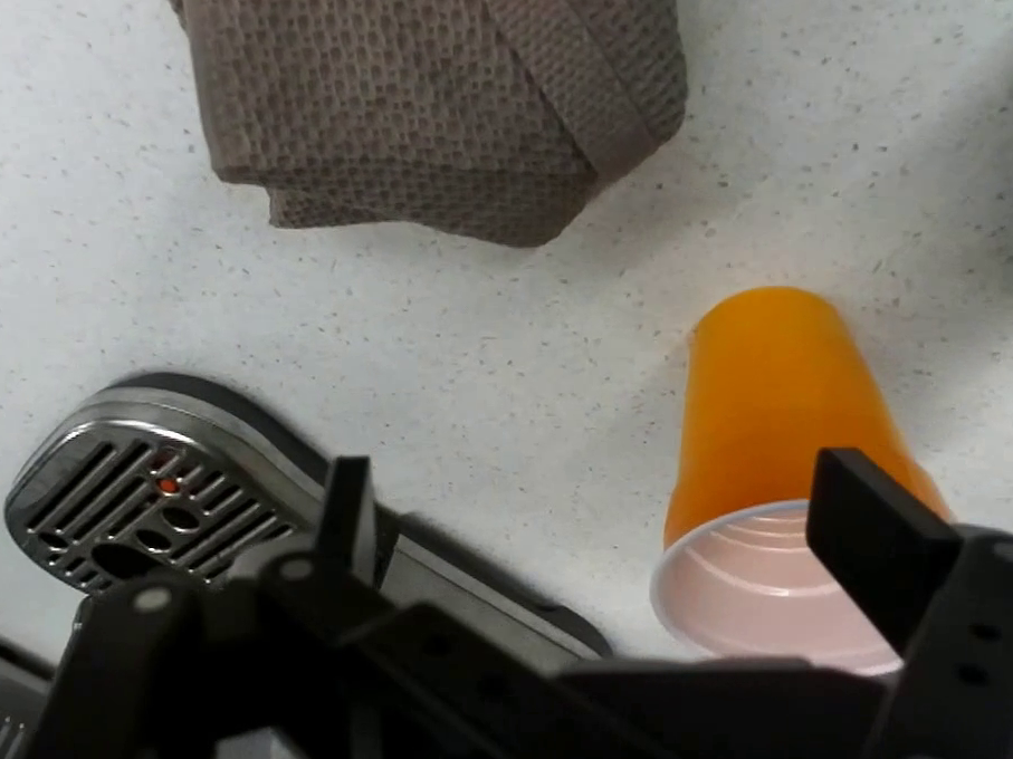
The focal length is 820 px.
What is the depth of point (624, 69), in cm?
21.8
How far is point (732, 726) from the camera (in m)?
0.089
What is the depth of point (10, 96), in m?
0.297
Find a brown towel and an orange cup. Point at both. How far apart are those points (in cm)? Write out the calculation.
Brown towel: pixel (448, 115), depth ≈ 22.5 cm
Orange cup: pixel (781, 397), depth ≈ 24.5 cm
Gap in the image plane ≈ 12.7 cm
Depth gap = 24.5 - 22.5 = 2.0 cm
Distance = √(gap in the image plane² + depth gap²) = √(12.7² + 2.0²) = 12.9 cm
